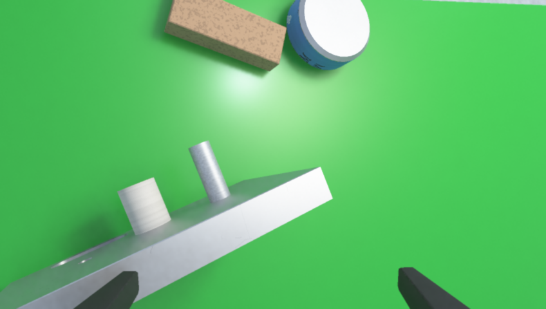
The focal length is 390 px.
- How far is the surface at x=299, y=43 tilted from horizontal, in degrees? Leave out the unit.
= 90
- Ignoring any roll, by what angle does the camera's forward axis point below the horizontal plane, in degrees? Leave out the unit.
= 64
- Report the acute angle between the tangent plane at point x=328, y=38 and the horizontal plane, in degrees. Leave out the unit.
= 0
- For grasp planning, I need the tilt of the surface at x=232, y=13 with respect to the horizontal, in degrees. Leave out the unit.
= 0
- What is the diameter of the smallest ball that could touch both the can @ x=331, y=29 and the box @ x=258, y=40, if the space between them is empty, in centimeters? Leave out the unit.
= 1.1
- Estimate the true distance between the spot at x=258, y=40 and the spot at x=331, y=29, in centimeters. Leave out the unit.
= 7.7
